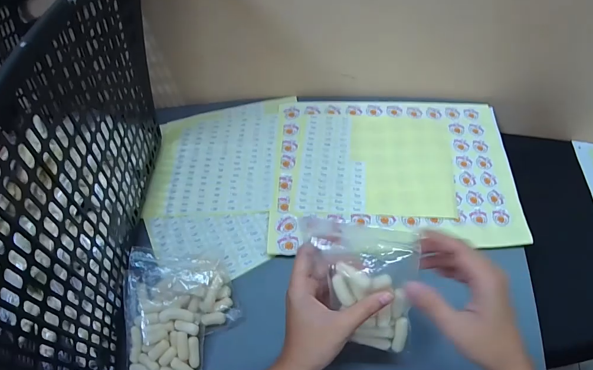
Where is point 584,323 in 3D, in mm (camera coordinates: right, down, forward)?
(508, 244, 464)

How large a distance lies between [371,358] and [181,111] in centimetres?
46.4

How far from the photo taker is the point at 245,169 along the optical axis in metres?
0.49

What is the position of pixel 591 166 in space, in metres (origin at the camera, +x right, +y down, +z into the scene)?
(0.551, -0.053, 0.523)

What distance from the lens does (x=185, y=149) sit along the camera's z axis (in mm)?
525

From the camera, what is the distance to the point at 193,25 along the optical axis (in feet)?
1.47

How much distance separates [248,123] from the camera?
535 mm

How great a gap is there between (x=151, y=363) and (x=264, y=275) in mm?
167

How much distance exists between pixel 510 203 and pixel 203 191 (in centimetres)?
40.9

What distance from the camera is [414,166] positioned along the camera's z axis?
1.518 ft

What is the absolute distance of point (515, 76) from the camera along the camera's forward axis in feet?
1.71

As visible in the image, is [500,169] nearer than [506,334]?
No

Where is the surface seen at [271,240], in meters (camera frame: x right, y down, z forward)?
(-0.029, 0.063, 0.420)

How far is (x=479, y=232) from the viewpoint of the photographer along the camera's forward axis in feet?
1.31

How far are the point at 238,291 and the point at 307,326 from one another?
14.0 cm

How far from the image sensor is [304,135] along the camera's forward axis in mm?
512

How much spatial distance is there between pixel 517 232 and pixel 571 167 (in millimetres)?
294

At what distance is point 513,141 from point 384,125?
0.29m

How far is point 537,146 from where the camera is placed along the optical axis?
1.902 ft
